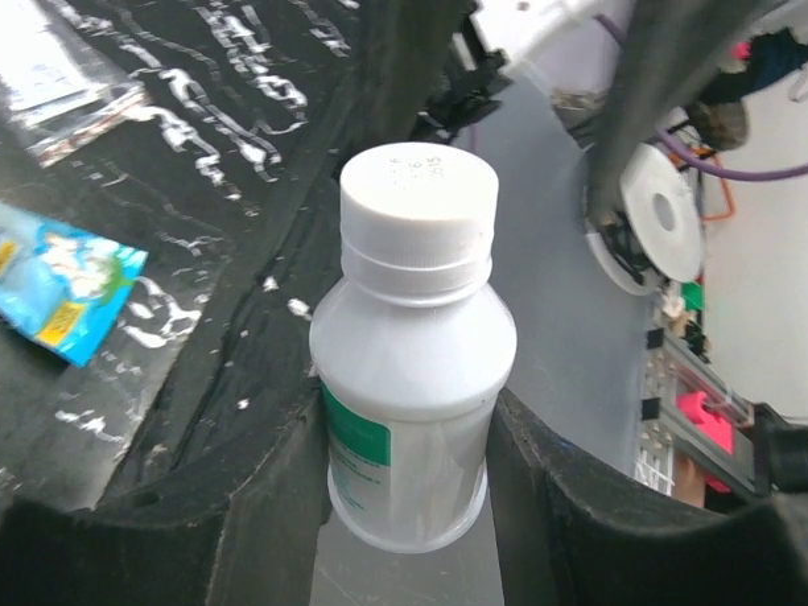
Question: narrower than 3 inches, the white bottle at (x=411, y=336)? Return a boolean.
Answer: true

